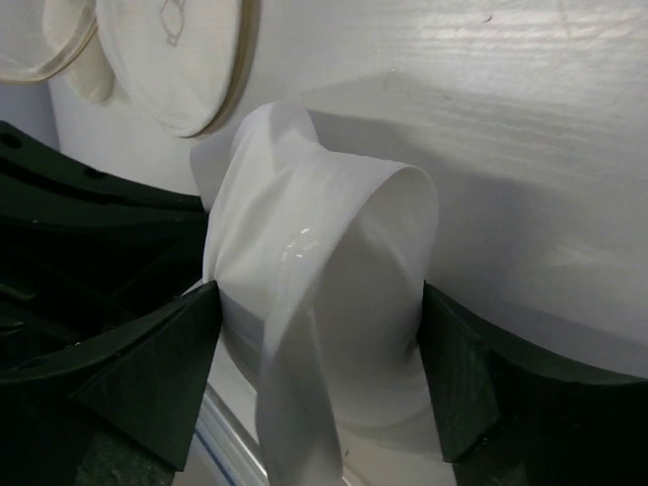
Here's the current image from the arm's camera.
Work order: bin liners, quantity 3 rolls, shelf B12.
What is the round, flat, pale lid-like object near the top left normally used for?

It looks like a lid, which is normally used to cover a container.

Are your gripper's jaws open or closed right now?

They are partly open, with white material between them.

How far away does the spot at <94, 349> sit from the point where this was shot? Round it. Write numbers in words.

eight centimetres

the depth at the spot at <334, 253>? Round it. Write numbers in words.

eleven centimetres

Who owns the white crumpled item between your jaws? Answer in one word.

Unknown

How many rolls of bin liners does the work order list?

The work order lists 3 rolls of bin liners.

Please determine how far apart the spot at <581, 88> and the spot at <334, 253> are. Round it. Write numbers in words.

eight centimetres

